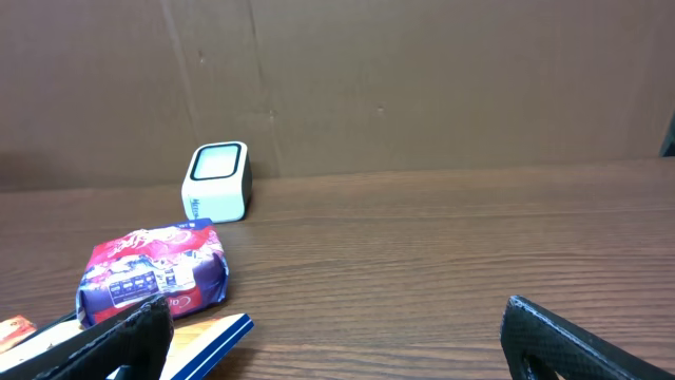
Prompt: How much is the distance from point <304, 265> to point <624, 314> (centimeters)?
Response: 31.2 cm

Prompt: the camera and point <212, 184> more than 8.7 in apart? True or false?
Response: true

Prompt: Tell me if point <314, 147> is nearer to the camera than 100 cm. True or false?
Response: true

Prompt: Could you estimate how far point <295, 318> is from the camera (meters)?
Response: 0.331 m

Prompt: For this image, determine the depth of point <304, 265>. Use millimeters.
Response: 405 mm

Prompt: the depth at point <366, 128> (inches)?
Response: 23.8 in

